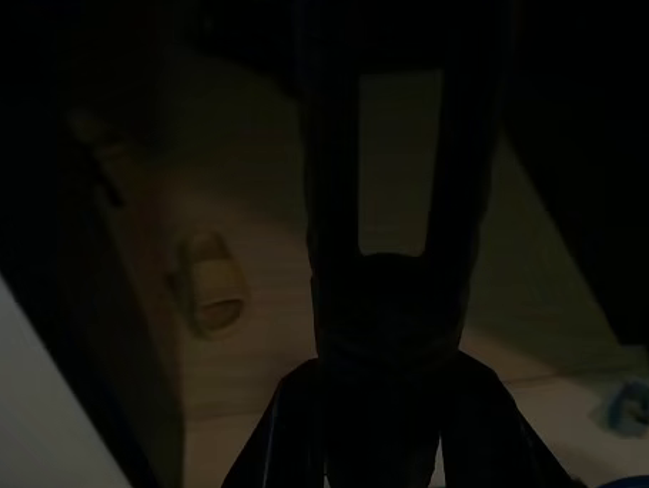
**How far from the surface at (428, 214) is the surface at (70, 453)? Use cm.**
62.6 cm.

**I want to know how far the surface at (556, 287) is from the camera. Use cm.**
97.9 cm.

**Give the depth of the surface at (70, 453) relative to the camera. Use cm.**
58.3 cm.

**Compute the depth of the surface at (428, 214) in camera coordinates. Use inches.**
2.4 in.

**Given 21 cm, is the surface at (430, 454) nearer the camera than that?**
Yes.

